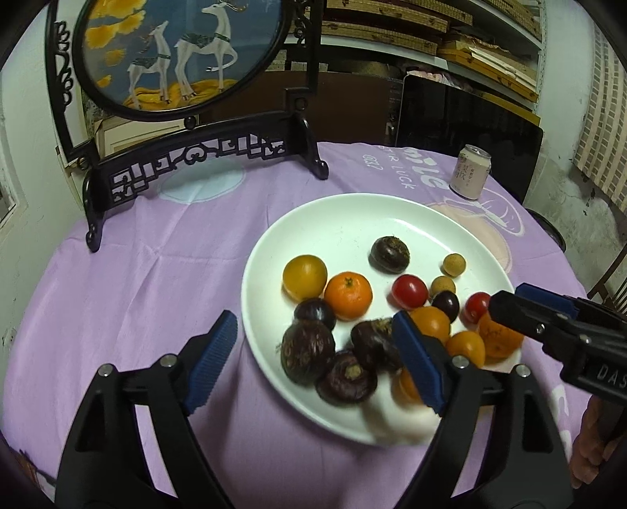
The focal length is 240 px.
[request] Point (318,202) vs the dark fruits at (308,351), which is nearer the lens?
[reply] the dark fruits at (308,351)
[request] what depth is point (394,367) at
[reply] 13.2 cm
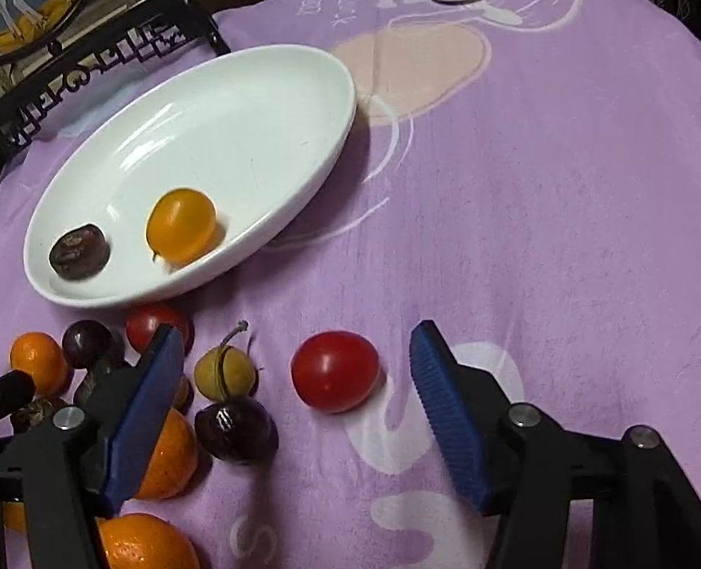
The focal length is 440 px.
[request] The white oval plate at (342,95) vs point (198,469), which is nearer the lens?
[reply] point (198,469)
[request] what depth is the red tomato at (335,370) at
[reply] 15.0 cm
